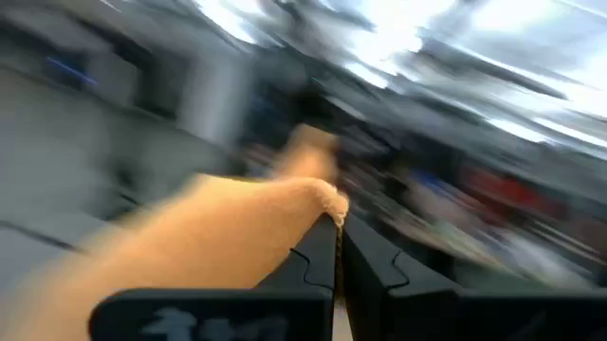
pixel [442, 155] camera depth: 3.5 metres
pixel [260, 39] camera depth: 3.8 metres
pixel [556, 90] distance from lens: 3.1 metres
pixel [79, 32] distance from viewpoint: 3.4 metres
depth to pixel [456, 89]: 3.4 metres
